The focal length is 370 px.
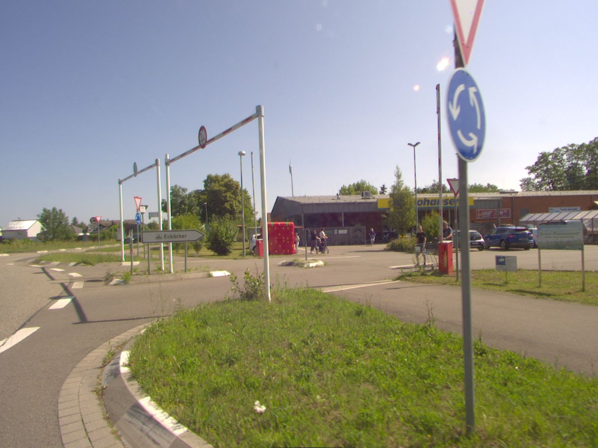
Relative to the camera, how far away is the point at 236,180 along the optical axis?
66990mm

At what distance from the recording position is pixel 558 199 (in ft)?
167

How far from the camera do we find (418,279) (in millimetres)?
11118

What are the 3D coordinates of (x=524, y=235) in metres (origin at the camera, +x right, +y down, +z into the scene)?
(15.28, 0.74, 24.42)

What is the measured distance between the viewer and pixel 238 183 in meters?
66.7

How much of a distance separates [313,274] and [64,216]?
6122 cm

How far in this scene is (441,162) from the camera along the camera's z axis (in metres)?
11.9

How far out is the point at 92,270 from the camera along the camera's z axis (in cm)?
1461

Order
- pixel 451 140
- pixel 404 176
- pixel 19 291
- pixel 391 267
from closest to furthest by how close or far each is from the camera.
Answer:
pixel 451 140 < pixel 19 291 < pixel 391 267 < pixel 404 176

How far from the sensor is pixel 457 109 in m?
2.29

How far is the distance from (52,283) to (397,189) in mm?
25885

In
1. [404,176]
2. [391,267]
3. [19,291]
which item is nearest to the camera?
[19,291]

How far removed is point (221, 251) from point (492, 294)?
18.8m

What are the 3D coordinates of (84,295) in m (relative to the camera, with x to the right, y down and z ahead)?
(-5.12, 1.66, 8.87)

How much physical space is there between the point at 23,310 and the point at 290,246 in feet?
61.9

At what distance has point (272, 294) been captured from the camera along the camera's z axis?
8.00 m

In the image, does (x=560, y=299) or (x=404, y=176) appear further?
(x=404, y=176)

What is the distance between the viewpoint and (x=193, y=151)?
35.6ft

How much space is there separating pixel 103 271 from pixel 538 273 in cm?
1511

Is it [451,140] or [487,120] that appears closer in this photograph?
[451,140]

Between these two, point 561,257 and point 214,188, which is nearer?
point 561,257

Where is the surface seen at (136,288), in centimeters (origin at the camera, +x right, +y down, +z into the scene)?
(-441, 168, 1010)

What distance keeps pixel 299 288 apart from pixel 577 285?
710 centimetres
